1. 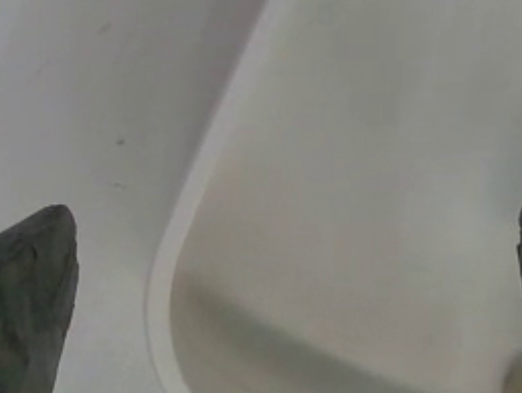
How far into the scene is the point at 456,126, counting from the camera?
44.6 centimeters
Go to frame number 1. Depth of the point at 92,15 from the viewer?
39.0 centimeters
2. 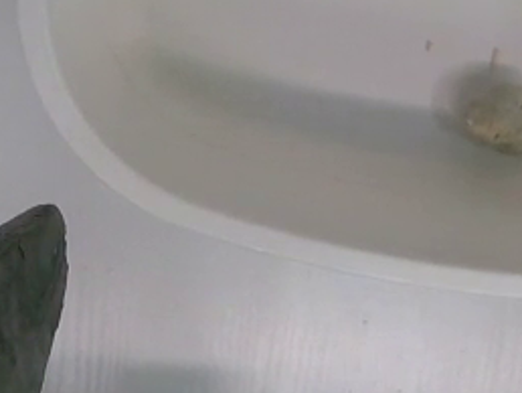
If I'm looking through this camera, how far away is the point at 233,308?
35.5 centimeters
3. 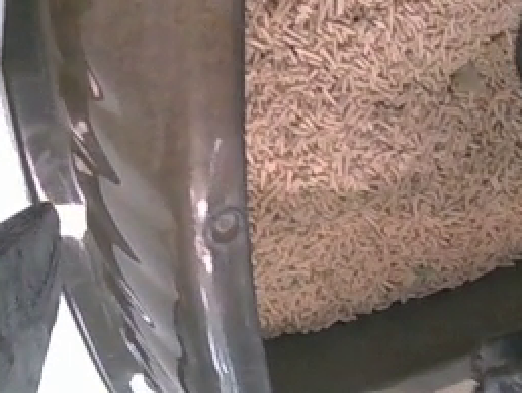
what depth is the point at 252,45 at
22.6 centimeters
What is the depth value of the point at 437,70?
26.2 centimeters
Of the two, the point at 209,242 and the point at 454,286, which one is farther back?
The point at 454,286
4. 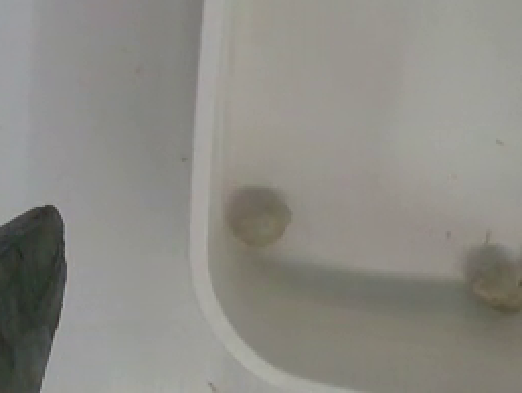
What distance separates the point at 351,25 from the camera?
46.4 centimeters
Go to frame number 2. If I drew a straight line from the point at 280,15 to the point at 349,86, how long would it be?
4.3 centimeters
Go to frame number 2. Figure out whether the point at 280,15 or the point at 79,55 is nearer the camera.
The point at 79,55
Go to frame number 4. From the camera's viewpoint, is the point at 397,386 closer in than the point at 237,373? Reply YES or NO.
YES
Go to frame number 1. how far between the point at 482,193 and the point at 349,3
13.5 centimeters
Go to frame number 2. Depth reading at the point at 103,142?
24.6 centimeters
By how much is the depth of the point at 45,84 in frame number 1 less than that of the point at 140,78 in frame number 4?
7.3 centimeters
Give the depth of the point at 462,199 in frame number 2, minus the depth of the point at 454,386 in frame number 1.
-11.5 centimeters
